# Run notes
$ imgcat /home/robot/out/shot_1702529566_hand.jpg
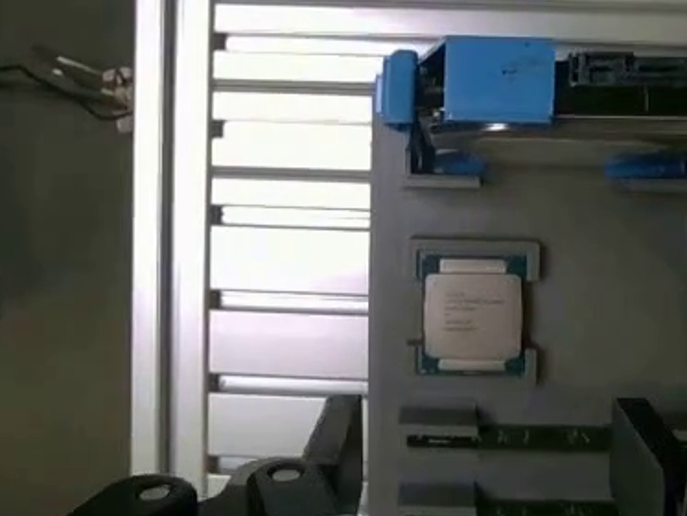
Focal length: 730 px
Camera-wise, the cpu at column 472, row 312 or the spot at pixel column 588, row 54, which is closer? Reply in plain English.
The nearer one is the spot at pixel column 588, row 54.

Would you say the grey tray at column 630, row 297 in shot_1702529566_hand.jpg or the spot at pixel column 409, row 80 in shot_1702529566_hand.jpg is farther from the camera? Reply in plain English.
The grey tray at column 630, row 297 in shot_1702529566_hand.jpg is further away.

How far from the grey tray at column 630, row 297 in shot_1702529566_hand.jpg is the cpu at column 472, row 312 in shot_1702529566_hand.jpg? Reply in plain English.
Somewhere around 7.3 centimeters.

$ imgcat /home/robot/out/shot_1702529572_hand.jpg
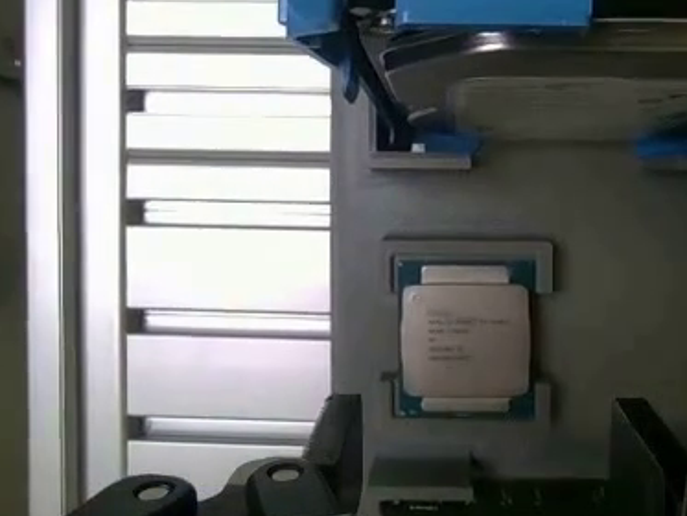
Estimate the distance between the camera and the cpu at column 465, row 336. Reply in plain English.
Approximately 23.7 centimeters.

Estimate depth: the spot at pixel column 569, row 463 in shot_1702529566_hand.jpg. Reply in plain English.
Maybe 32.1 centimeters.

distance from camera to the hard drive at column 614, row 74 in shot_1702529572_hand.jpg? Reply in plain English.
Somewhere near 11.7 centimeters.

